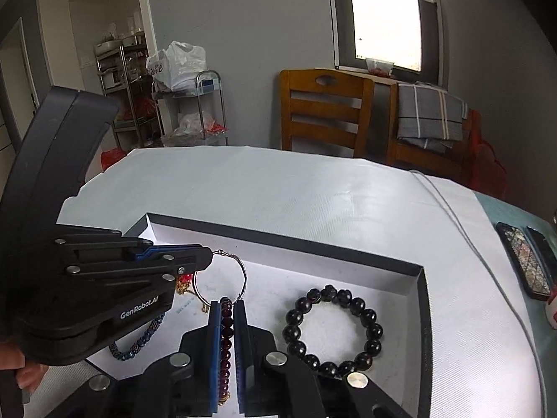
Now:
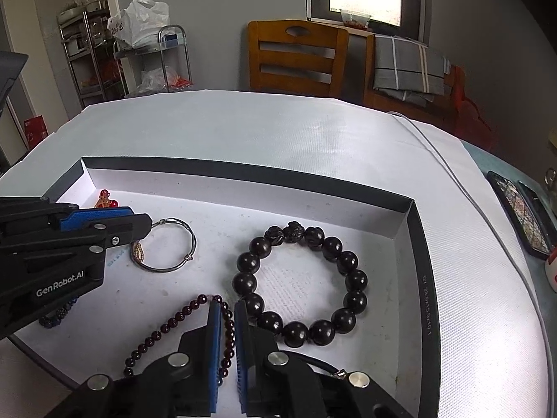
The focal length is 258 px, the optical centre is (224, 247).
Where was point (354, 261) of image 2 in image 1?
[374, 316]
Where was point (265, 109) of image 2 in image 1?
[301, 172]
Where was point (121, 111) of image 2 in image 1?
[167, 161]
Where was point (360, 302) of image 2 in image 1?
[377, 347]
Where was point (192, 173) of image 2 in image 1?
[248, 240]
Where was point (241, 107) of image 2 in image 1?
[280, 169]
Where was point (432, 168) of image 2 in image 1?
[445, 227]
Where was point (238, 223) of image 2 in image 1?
[285, 284]
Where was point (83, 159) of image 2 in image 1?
[148, 215]
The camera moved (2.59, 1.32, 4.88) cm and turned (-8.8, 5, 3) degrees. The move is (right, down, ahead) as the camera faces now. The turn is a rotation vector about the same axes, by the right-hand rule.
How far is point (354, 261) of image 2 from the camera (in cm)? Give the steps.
Match in image 1: (374, 316)
Lens distortion: too large to triangulate
Depth ≈ 14.8 cm
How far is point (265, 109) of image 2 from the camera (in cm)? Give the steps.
Match in image 1: (301, 172)
Lens distortion: too large to triangulate
Depth ≈ 34.3 cm
